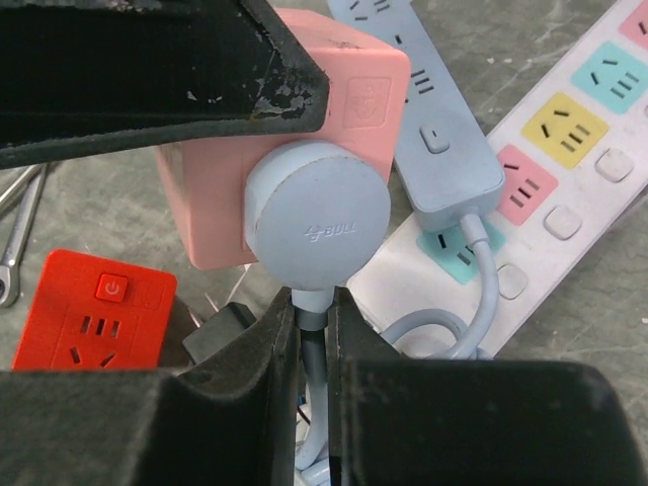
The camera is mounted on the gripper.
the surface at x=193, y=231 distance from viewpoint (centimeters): 11.2
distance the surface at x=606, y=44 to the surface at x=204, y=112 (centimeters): 25.0
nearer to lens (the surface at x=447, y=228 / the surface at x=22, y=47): surface at x=22, y=47
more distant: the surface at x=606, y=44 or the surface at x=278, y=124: surface at x=606, y=44
